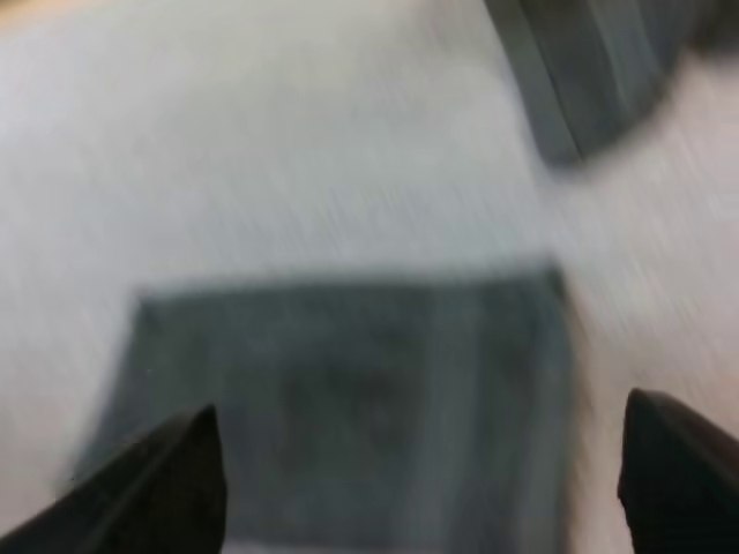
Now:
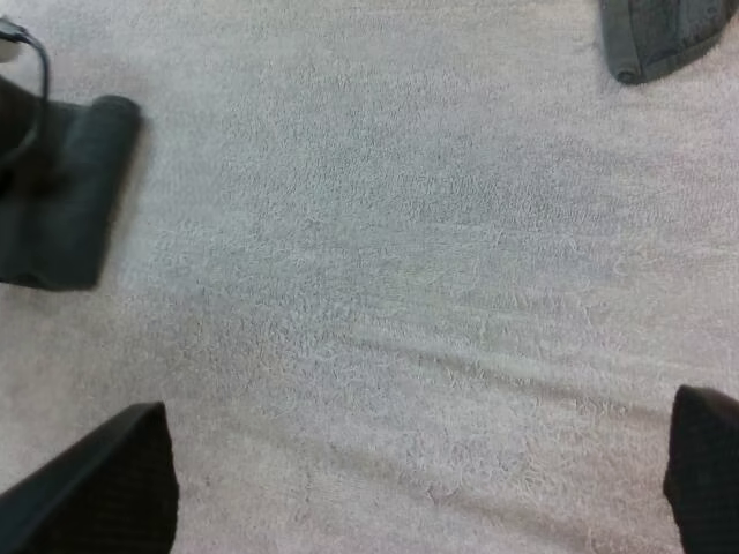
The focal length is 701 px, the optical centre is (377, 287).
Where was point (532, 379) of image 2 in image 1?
out of view
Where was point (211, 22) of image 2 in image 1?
[95, 173]
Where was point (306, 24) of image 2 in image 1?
[192, 157]
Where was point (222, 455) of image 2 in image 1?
out of view
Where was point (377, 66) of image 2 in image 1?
[274, 191]
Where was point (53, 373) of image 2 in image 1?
out of view
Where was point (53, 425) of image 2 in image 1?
out of view
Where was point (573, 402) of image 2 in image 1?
out of view
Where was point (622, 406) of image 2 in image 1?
out of view
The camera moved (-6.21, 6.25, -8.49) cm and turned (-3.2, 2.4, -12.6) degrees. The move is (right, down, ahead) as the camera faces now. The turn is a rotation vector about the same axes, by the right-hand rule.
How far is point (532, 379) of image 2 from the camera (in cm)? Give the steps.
Match in image 1: out of view, so can't triangulate
Estimated depth: about 39.1 cm
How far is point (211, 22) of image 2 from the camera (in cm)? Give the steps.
Match in image 1: (95, 173)
Lens distortion: small
With the camera's turn undone = (95, 173) rotated by (3.2, -2.4, 12.6) degrees = (94, 66)
Shift in x = 94 - 211 = -117 px
Pixels from centre = 94 - 377 = -283 px
Depth = (focal length * move right - pixels from centre * move ahead) / shift = (701 * (-6.21) - (-283) * (-8.49)) / (-117) = (-4353.21 - 2402.67) / (-117) = -6755.88 / (-117) = 57.7 cm
